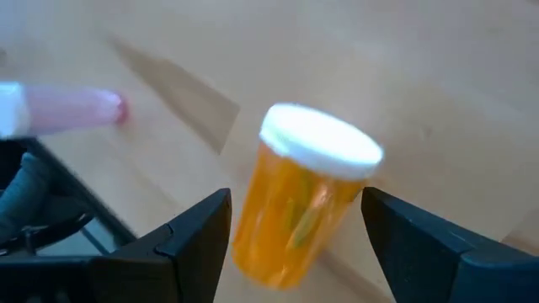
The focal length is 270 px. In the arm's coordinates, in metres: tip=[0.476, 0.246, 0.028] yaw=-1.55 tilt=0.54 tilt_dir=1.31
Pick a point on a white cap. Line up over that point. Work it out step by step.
White cap: pixel (13, 108)
Spot straight below the gripper: (301, 197)
Error right in the picture ≈ -0.136 m
Error up in the picture ≈ 0.033 m
Picture right, in the arm's axes = (cos(yaw), sin(yaw)) = (cos(-1.55), sin(-1.55)) = (0.021, -1.000)
Picture up, in the arm's axes = (-sin(yaw), cos(yaw)) = (1.000, 0.021)
Move = error right × picture right + error up × picture up = -0.136 × (0.021, -1.000) + 0.033 × (1.000, 0.021) = (0.030, 0.137) m
Target = tip + move = (0.476, 0.246) + (0.030, 0.137) = (0.506, 0.383) m
Distance to move = √(0.030² + 0.137²) = 0.140 m
Lined up before moving (within 0.02 m)? 0.140 ≥ 0.02, so no
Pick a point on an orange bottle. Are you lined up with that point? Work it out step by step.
Orange bottle: pixel (318, 156)
Spot straight below the gripper: (301, 197)
Error right in the picture ≈ 0.009 m
Error up in the picture ≈ 0.020 m
Picture right, in the arm's axes = (cos(yaw), sin(yaw)) = (cos(-1.55), sin(-1.55)) = (0.021, -1.000)
Picture up, in the arm's axes = (-sin(yaw), cos(yaw)) = (1.000, 0.021)
Move = error right × picture right + error up × picture up = 0.009 × (0.021, -1.000) + 0.020 × (1.000, 0.021) = (0.020, -0.009) m
Target = tip + move = (0.476, 0.246) + (0.020, -0.009) = (0.496, 0.237) m
Distance to move = √(0.020² + (-0.009)²) = 0.022 m
Lined up (within 0.02 m)? 0.022 ≥ 0.02, so no
